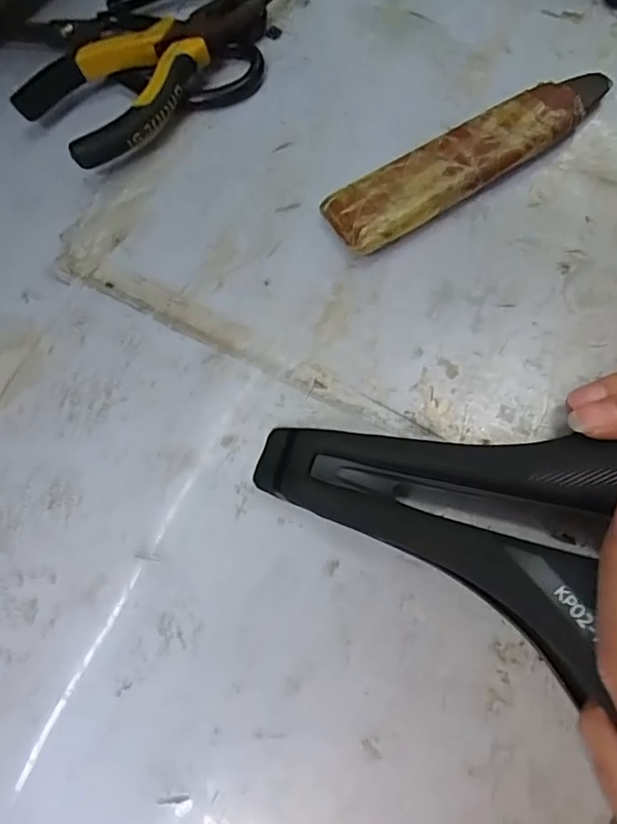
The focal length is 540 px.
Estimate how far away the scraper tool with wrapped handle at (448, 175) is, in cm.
30.2
